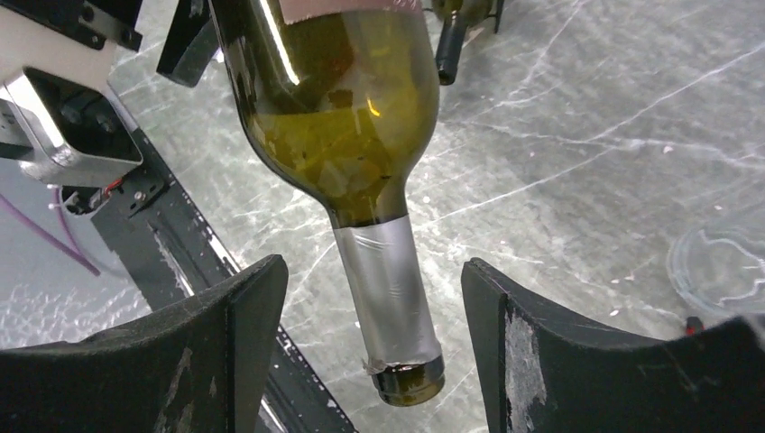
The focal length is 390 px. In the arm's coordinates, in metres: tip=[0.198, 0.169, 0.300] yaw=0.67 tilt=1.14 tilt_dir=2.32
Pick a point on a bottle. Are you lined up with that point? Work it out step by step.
Bottle: at (333, 76)
Spot straight below the gripper: (374, 263)
Error right in the image ≈ -0.002 m
Error up in the image ≈ 0.049 m
Image right, in the arm's axes = (cos(yaw), sin(yaw)) = (cos(0.67), sin(0.67)) = (0.784, 0.621)
Image up, in the arm's axes = (-sin(yaw), cos(yaw)) = (-0.621, 0.784)
Move = error right × image right + error up × image up = -0.002 × (0.784, 0.621) + 0.049 × (-0.621, 0.784) = (-0.032, 0.037) m
Target = tip + move = (0.198, 0.169) + (-0.032, 0.037) = (0.166, 0.206) m
Length of the move = √((-0.032)² + 0.037²) = 0.049 m
Lined up (within 0.02 m)? 0.049 ≥ 0.02, so no
